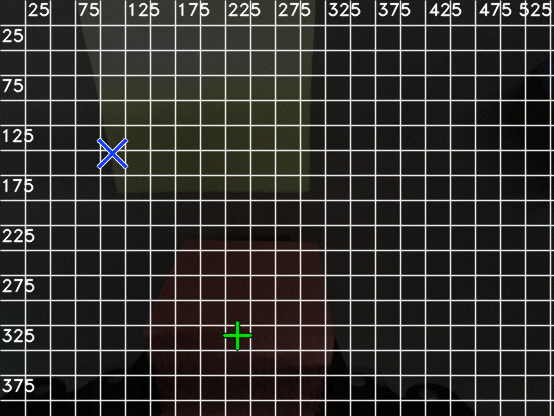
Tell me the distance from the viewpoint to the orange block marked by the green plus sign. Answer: 0.113 m.
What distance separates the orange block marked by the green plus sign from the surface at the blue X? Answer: 0.095 m.
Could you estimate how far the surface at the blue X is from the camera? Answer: 0.156 m.
